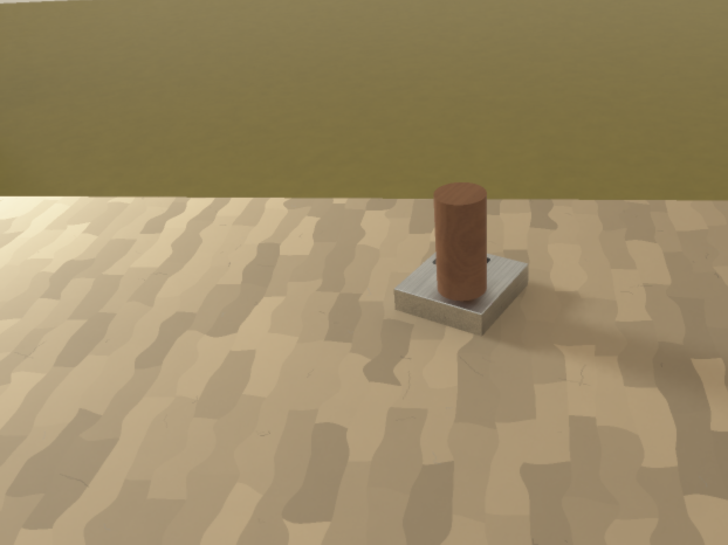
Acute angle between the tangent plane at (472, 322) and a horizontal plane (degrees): 90°
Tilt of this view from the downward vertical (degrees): 59°
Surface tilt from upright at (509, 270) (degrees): 90°
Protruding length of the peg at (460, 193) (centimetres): 6.8 centimeters
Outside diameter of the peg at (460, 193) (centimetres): 3.3 centimeters
